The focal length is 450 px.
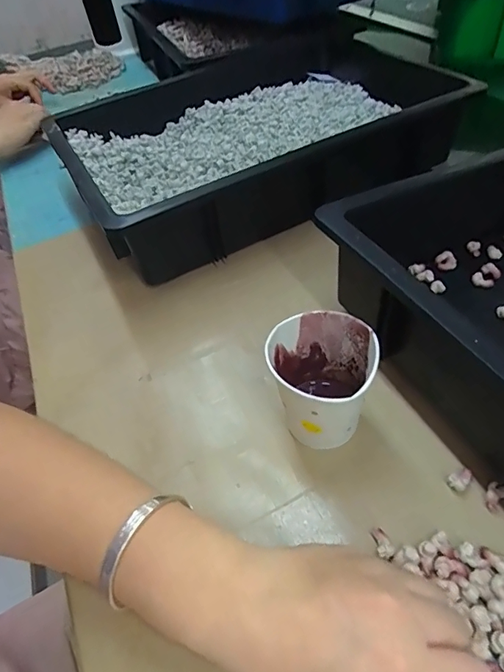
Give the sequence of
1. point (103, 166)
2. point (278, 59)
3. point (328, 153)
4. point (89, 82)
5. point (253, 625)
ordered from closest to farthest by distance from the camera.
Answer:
point (253, 625)
point (328, 153)
point (103, 166)
point (278, 59)
point (89, 82)

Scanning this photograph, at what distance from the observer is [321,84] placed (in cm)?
63.9

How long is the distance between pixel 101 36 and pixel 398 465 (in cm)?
114.1

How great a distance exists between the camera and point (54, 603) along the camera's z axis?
406 millimetres

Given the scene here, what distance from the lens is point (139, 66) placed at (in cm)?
94.3

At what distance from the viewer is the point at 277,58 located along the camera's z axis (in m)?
0.659

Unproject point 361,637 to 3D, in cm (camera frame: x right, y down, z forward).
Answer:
(4.6, 12.8, 19.2)

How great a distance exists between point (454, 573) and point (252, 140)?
509mm

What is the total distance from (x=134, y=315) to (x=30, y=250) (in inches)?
7.08

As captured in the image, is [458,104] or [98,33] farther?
[98,33]

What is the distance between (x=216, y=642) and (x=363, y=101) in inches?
24.36

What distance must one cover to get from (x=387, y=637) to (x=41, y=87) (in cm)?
97.4

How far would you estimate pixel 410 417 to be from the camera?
1.071 feet

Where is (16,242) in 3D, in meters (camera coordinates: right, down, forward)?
(-0.288, -0.114, 0.551)

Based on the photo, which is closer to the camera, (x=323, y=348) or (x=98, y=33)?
(x=323, y=348)

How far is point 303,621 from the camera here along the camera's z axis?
0.656 feet

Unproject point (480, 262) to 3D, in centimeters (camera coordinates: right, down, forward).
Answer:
(21.7, -6.9, 42.8)

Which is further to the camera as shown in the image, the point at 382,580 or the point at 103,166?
the point at 103,166

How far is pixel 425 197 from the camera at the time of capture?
1.239 ft

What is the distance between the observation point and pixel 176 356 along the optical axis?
41.1cm

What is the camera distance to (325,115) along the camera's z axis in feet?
1.885

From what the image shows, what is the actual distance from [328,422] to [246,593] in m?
0.120

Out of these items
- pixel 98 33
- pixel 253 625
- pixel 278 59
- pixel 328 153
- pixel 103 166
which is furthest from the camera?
pixel 98 33
